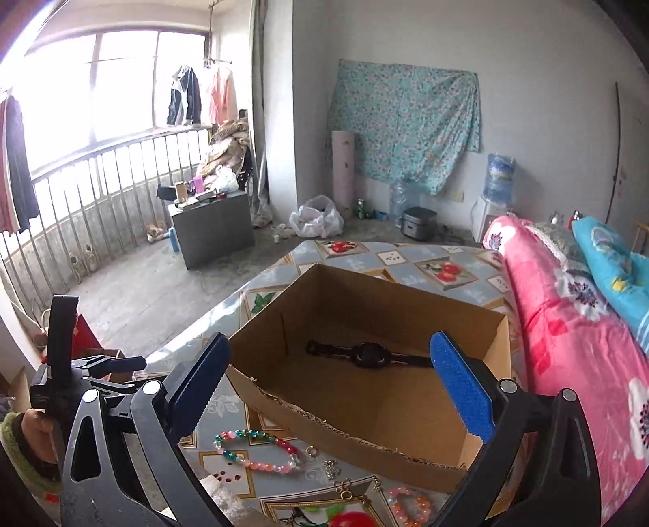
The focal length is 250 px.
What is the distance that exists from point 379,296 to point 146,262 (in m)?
1.944

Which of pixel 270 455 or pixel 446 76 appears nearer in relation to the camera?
pixel 270 455

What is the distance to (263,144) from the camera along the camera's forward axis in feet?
6.004

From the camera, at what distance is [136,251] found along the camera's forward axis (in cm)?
177.4

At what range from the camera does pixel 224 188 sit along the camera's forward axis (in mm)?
1635

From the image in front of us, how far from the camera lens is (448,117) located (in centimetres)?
162.7

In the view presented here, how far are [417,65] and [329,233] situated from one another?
65.54 inches

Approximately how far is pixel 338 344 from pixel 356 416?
120 millimetres

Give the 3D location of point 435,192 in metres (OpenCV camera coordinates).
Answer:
(0.898, -0.657, 1.948)

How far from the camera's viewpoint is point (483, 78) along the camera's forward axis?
1322 millimetres

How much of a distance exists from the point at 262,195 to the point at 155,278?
3.561ft

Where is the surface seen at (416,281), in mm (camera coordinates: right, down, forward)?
(166, 24, 468)

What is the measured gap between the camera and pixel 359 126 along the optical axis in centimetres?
194.5

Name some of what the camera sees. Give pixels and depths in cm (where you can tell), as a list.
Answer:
- teal floral cloth (406, 122): 178.3 cm
- pale metal railing (102, 195)
- large curved window (102, 89)

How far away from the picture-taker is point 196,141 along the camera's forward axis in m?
2.164

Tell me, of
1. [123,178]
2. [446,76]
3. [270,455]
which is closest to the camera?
[270,455]

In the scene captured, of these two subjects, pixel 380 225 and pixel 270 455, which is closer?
pixel 270 455

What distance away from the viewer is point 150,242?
6.379ft
